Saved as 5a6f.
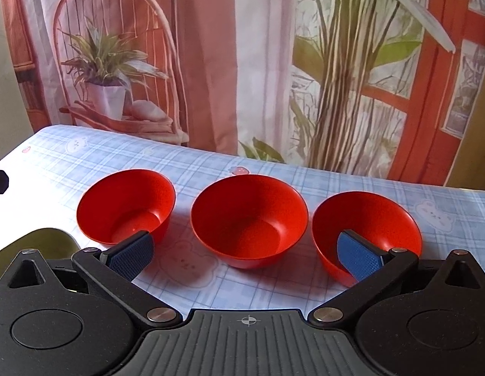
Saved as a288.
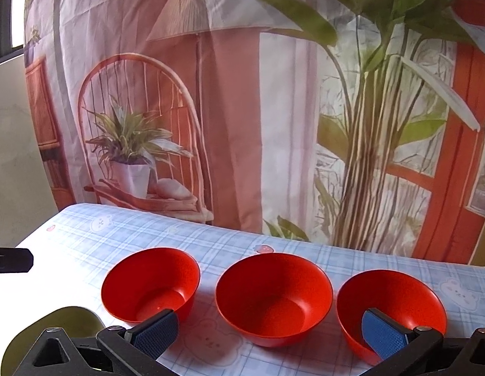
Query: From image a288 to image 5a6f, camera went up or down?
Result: down
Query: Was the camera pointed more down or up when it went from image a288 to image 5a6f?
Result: down
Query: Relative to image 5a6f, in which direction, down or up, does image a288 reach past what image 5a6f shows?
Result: up
